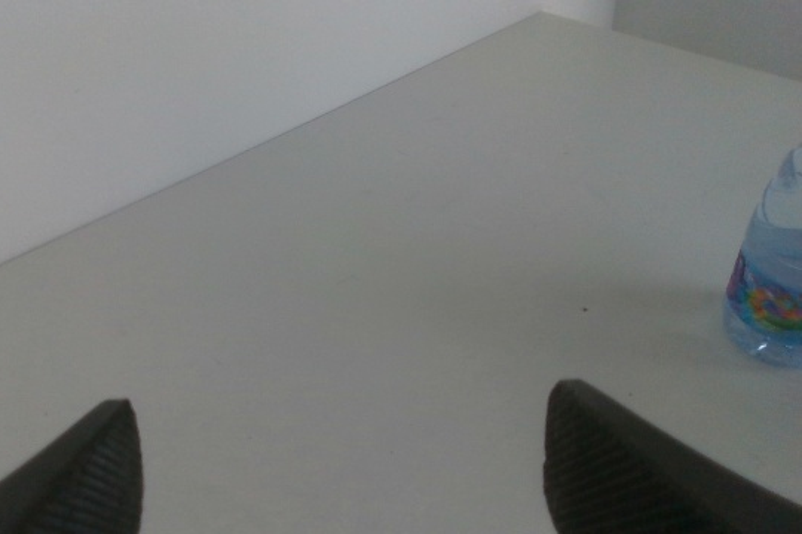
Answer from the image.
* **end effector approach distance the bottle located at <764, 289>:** 0.216 metres
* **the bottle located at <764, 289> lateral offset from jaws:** right 0.221 metres
